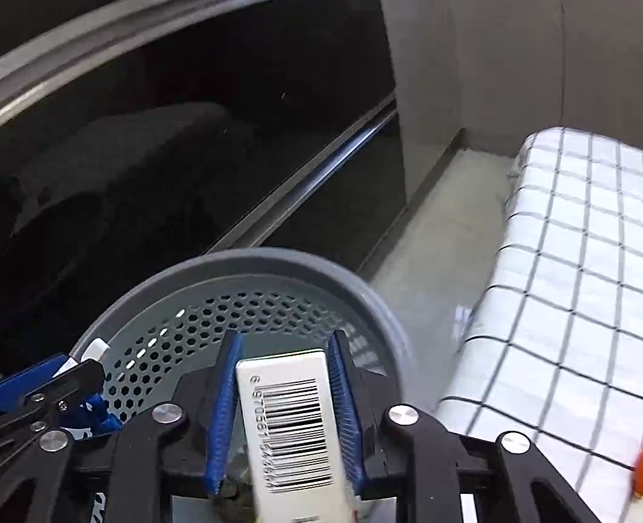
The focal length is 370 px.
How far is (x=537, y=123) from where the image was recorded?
100.0 cm

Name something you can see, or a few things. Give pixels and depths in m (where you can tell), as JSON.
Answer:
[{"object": "milk carton", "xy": [300, 457], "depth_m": 0.089}, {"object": "checked tablecloth", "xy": [616, 269]}]

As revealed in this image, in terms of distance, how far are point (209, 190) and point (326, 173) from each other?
23.7cm

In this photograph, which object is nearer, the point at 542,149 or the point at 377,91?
the point at 542,149

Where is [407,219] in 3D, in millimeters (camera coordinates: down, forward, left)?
(-112, 999, -237)

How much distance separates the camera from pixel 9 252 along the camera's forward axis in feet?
0.788

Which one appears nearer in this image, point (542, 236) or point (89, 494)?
point (89, 494)

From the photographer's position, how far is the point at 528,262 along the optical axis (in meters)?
0.265

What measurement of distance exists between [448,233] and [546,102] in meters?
0.560

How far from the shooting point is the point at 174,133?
1.147ft

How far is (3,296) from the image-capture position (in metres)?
0.243

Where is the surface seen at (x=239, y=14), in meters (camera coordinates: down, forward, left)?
(-0.289, 0.359, 0.088)

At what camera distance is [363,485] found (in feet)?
0.225

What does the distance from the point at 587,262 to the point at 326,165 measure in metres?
0.438

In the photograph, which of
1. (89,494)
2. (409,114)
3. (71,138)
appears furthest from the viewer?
(409,114)

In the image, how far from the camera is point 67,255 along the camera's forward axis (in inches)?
11.41

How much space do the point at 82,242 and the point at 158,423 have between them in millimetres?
296

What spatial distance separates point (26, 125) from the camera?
22.1 cm
